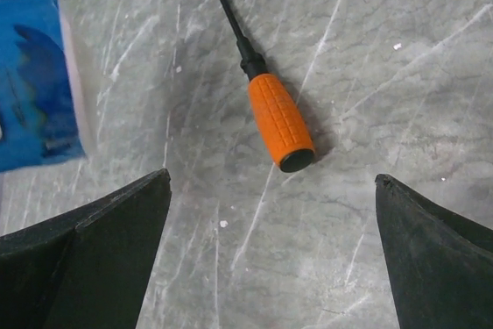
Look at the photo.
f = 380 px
Query: Distance between end-effector fingertips and the screwdriver?
Result: ~0.072 m
